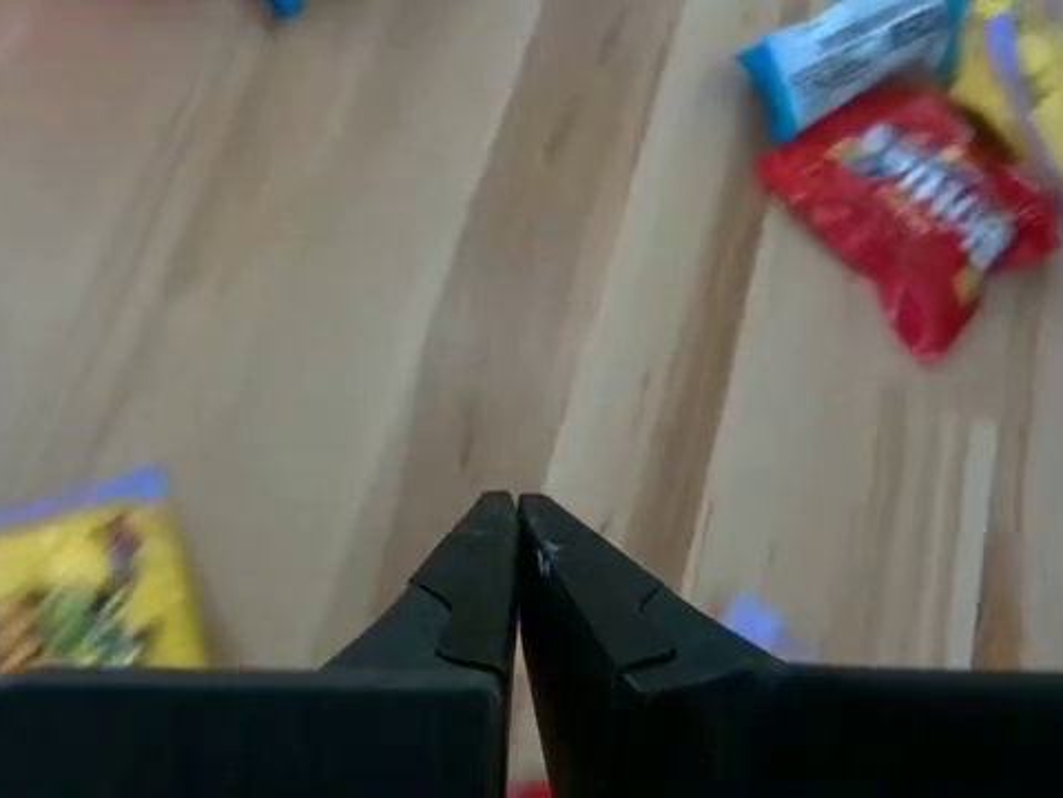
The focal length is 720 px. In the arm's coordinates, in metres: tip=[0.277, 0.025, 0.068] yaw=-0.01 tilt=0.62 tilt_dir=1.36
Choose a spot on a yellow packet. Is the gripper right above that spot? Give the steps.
Yellow packet: at (65, 606)
Where the gripper would land: (455, 556)
Offset right in the picture: about -0.089 m
Offset up in the picture: about -0.012 m
Picture right, in the arm's axes = (cos(yaw), sin(yaw)) = (cos(-0.01), sin(-0.01)) = (1.000, -0.010)
Picture up, in the arm's axes = (-sin(yaw), cos(yaw)) = (0.010, 1.000)
Move = offset right * picture right + offset up * picture up = -0.089 * (1.000, -0.010) + (-0.012) * (0.010, 1.000) = (-0.089, -0.011) m
Target = tip + move = (0.277, 0.025) + (-0.089, -0.011) = (0.188, 0.014) m
Distance to move = sqrt((-0.089)^2 + (-0.011)^2) = 0.090 m
Lined up (within 0.02 m)? 0.090 >= 0.02, so no
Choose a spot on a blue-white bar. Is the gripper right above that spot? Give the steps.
Blue-white bar: at (844, 54)
Where the gripper would land: (455, 556)
Offset right in the picture: about 0.120 m
Offset up in the picture: about 0.151 m
Picture right, in the arm's axes = (cos(yaw), sin(yaw)) = (cos(-0.01), sin(-0.01)) = (1.000, -0.010)
Picture up, in the arm's axes = (-sin(yaw), cos(yaw)) = (0.010, 1.000)
Move = offset right * picture right + offset up * picture up = 0.120 * (1.000, -0.010) + 0.151 * (0.010, 1.000) = (0.122, 0.150) m
Target = tip + move = (0.277, 0.025) + (0.122, 0.150) = (0.399, 0.175) m
Distance to move = sqrt(0.122^2 + 0.150^2) = 0.193 m
Lined up (within 0.02 m)? 0.193 >= 0.02, so no
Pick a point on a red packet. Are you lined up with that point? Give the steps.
Red packet: at (917, 196)
Where the gripper would land: (455, 556)
Offset right in the picture: about 0.142 m
Offset up in the picture: about 0.106 m
Picture right, in the arm's axes = (cos(yaw), sin(yaw)) = (cos(-0.01), sin(-0.01)) = (1.000, -0.010)
Picture up, in the arm's axes = (-sin(yaw), cos(yaw)) = (0.010, 1.000)
Move = offset right * picture right + offset up * picture up = 0.142 * (1.000, -0.010) + 0.106 * (0.010, 1.000) = (0.143, 0.105) m
Target = tip + move = (0.277, 0.025) + (0.143, 0.105) = (0.420, 0.130) m
Distance to move = sqrt(0.143^2 + 0.105^2) = 0.177 m
Lined up (within 0.02 m)? 0.177 >= 0.02, so no
